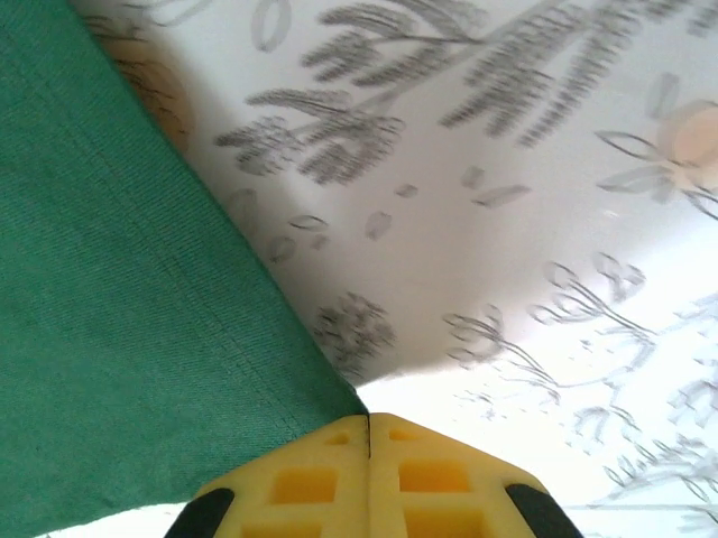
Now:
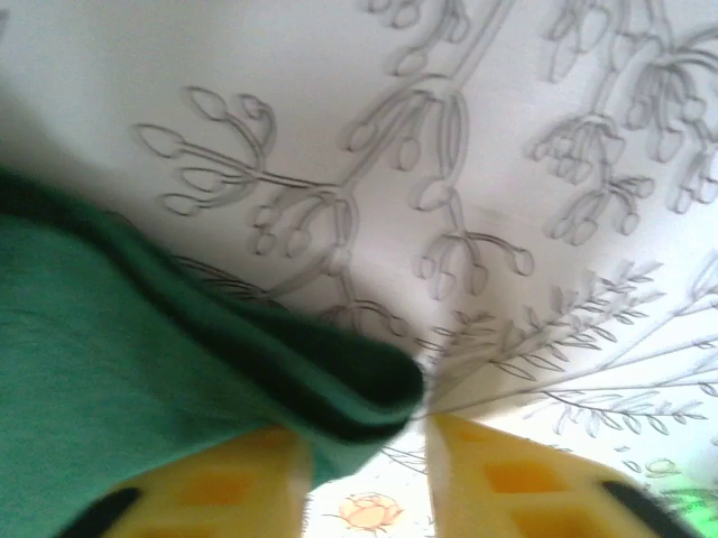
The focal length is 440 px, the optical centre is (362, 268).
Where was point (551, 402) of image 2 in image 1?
[711, 524]
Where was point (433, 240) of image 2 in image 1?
[694, 382]
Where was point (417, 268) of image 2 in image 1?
[672, 397]
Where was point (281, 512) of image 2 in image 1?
on the gripper
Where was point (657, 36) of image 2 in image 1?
out of view
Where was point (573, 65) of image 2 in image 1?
out of view
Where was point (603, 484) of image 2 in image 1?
on the gripper
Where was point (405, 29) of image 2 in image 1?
out of view
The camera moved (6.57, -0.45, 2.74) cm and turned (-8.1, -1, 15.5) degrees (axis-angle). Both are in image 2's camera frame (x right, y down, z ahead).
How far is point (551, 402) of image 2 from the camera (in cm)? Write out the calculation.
In image 1: (711, 524)
Lens distortion: small
Corrected for the turn = (711, 524) rotated by (8.1, 1, -15.5) degrees = (750, 354)
Shift in x = 750 - 551 = 199 px
Pixels from centre = 750 - 362 = 388 px
Depth = (focal length * move right - pixels from centre * move ahead) / shift = (440 * 6.57 - 388 * 2.74) / 199 = (2890.8 - 1063.12) / 199 = 1827.68 / 199 = 9.2 cm
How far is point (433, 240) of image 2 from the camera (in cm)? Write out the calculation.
In image 1: (694, 382)
Lens distortion: small
Corrected for the turn = (694, 382) rotated by (8.1, 1, -15.5) degrees = (712, 226)
Shift in x = 712 - 433 = 279 px
Pixels from centre = 712 - 362 = 350 px
Depth = (focal length * move right - pixels from centre * move ahead) / shift = (440 * 6.57 - 350 * 2.74) / 279 = (2890.8 - 959) / 279 = 1931.8 / 279 = 6.9 cm
